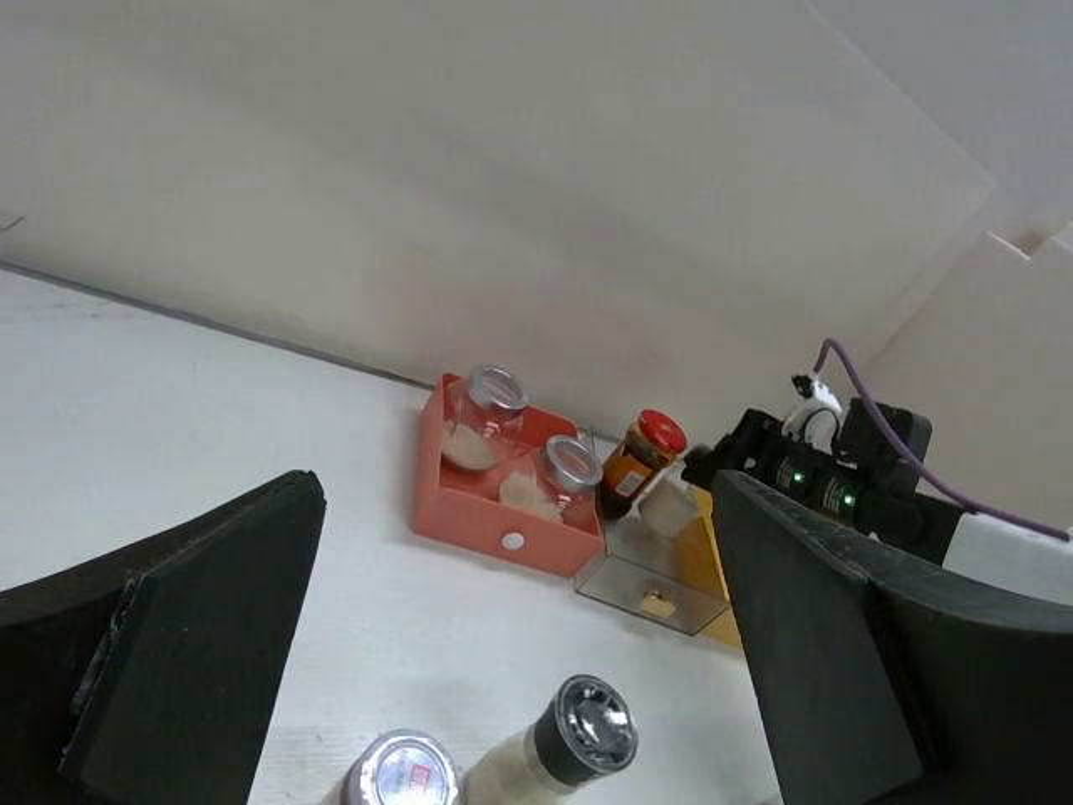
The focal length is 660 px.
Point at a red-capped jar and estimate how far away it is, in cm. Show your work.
Location: (654, 440)
Endpoints: (617, 448), (651, 480)
Size in pixels = √((651 - 617)² + (480 - 448)²) = 47 px
True size ≈ 5.4 cm
Distance from the camera = focal length · true size / size in pixels = 660 · 5.4 / 47 = 75.8 cm
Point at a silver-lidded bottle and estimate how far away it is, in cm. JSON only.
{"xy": [582, 742], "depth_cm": 39.6}
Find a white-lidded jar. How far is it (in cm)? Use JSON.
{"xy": [404, 770], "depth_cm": 36.3}
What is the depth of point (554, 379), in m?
0.884
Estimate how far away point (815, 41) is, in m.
0.663
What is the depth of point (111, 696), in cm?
7.7
